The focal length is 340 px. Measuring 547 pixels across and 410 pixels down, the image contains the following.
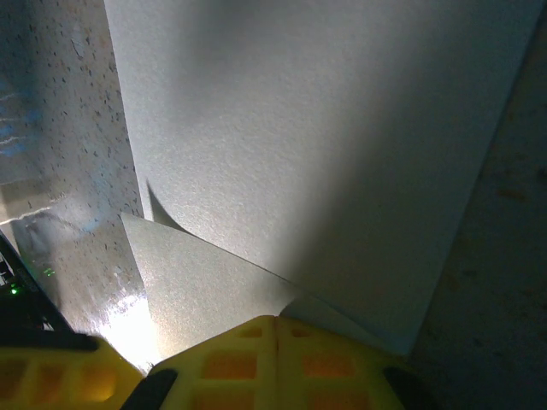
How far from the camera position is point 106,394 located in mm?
100

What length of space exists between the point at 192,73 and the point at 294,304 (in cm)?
6.2

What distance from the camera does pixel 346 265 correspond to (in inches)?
2.74

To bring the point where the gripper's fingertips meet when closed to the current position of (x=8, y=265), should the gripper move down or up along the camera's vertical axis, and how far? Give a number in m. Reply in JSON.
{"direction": "down", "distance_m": 0.032}

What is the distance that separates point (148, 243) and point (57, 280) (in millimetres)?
209

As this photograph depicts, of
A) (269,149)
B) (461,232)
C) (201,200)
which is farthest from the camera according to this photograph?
(201,200)

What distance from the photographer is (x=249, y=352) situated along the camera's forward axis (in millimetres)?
71

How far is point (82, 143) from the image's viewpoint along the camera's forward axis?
0.139 metres

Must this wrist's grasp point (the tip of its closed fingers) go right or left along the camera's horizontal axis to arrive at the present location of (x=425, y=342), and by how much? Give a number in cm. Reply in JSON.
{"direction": "right", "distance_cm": 2.7}

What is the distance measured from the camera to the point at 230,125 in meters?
0.077

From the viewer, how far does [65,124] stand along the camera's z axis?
144mm

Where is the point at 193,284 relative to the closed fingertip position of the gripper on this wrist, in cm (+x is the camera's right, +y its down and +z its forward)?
(-3.0, -0.8, 2.4)

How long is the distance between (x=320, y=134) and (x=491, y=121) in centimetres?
2.7

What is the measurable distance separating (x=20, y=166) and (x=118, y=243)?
5.14 inches

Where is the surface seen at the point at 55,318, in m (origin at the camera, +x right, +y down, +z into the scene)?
(-0.239, 0.120, 0.361)

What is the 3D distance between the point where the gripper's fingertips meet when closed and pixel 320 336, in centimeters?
2.0

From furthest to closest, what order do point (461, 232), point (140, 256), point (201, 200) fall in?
point (140, 256) → point (201, 200) → point (461, 232)

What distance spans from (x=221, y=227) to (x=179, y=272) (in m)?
0.038

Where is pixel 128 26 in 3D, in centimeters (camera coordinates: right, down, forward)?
(-3.9, -4.9, 8.9)

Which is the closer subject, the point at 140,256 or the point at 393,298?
the point at 393,298

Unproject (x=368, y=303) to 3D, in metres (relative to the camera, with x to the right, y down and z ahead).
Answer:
(0.020, 0.020, 0.069)

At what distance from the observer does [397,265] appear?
6.2 centimetres

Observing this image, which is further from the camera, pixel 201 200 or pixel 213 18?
pixel 201 200

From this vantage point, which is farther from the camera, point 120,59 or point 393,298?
point 120,59

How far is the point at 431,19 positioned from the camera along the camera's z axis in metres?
0.045

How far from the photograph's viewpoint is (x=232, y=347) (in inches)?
2.84

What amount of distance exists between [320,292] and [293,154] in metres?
0.033
